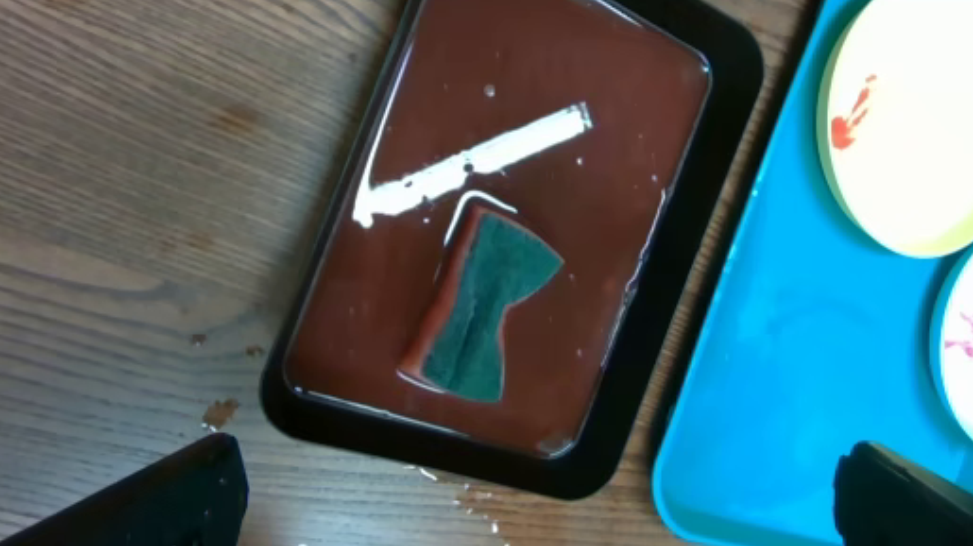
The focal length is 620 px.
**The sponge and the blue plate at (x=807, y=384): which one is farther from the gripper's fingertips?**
The blue plate

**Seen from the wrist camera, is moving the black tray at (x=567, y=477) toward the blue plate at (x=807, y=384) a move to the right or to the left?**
Right

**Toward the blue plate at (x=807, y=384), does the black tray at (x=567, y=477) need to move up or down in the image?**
Up

